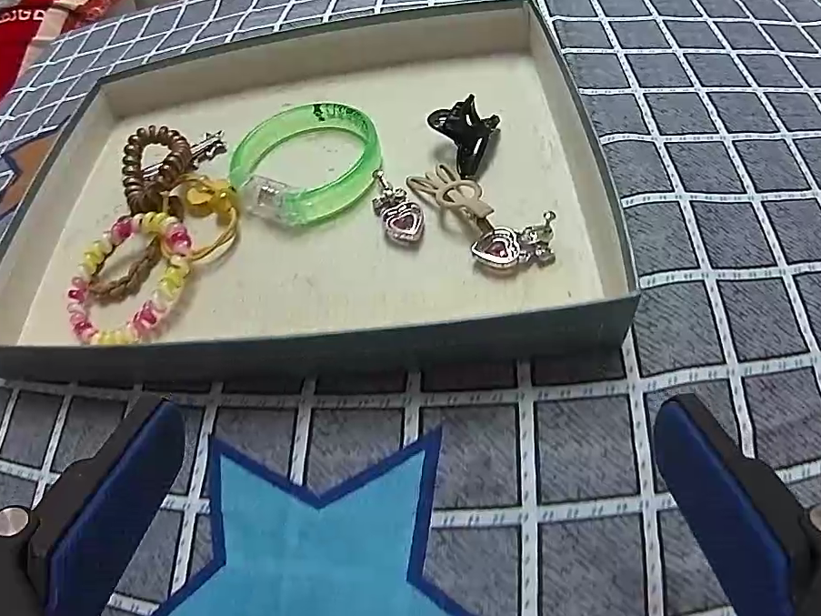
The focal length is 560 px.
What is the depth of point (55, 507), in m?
0.065
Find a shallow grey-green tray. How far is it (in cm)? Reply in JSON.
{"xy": [296, 358], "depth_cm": 18.5}
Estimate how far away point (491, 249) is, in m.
0.221
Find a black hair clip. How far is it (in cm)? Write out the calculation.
Location: (465, 136)
Edge pixels: (453, 104), (487, 160)
Apparent span = sqrt((487 - 453)^2 + (160 - 104)^2) = 66 px
Physical span ≈ 3.0 cm
Distance from the camera = focal length * physical span / apparent span = 560 * 3.0 / 66 = 25.5 cm
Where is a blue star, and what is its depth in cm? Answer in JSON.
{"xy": [324, 586], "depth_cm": 15.1}
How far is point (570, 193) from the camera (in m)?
0.242
